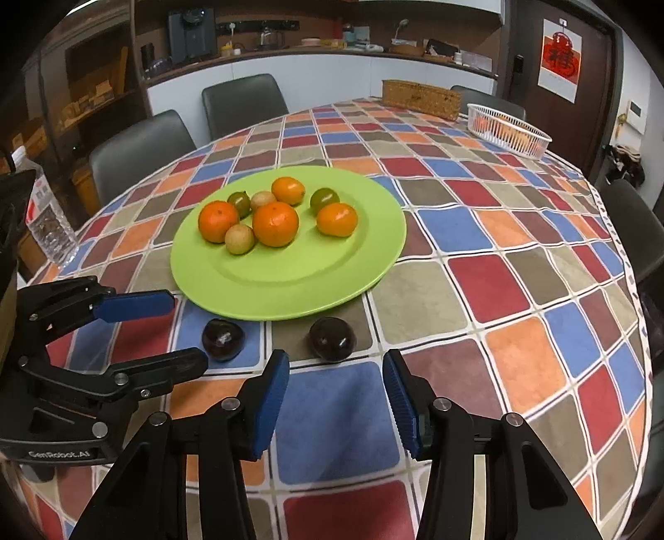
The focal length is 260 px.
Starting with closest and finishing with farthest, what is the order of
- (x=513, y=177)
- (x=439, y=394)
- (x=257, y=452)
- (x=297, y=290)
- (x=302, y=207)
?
(x=257, y=452) → (x=439, y=394) → (x=297, y=290) → (x=302, y=207) → (x=513, y=177)

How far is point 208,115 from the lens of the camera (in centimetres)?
72.9

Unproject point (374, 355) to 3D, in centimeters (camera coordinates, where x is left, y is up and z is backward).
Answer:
(-2.5, -4.3, -15.6)

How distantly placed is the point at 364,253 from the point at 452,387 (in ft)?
0.38

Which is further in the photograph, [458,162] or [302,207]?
[458,162]

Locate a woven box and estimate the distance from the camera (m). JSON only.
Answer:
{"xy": [421, 99], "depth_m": 0.596}

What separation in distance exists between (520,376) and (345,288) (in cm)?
14.2

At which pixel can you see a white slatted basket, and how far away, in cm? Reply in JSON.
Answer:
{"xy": [508, 131], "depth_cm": 43.6}

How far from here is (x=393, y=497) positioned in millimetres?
100

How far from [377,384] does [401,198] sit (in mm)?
210

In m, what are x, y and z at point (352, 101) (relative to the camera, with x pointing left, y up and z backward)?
(-0.057, 0.636, -0.717)

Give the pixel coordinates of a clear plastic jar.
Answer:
(50,224)

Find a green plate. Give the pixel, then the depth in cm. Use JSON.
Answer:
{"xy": [291, 278], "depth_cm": 19.0}

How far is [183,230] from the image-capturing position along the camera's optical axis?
0.21m

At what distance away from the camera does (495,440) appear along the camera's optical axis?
63 millimetres

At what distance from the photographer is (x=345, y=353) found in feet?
0.46

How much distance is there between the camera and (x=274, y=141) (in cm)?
42.2

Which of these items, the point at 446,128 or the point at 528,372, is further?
the point at 446,128

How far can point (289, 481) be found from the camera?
0.11 m

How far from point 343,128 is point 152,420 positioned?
55.6 centimetres

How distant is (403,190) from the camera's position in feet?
0.93
